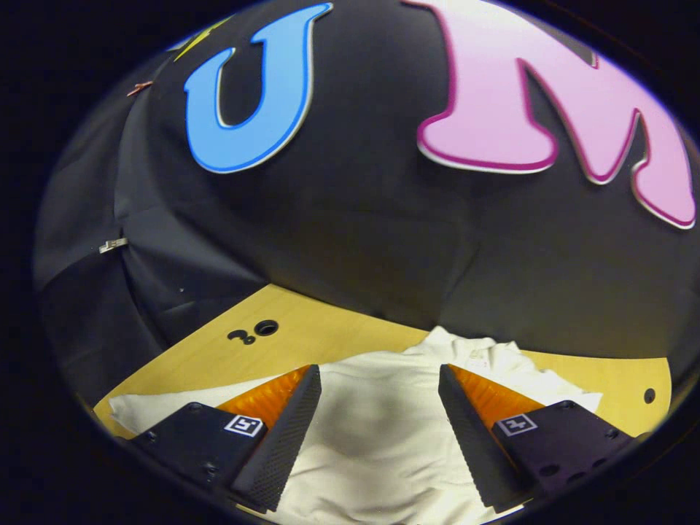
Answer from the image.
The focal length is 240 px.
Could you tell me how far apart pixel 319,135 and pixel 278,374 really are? approximately 15.1 inches
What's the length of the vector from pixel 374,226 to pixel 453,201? approximately 4.0 inches
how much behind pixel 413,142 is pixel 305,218 approximately 5.2 inches
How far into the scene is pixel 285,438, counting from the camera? approximately 2.6 inches
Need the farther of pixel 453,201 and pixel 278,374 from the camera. pixel 278,374
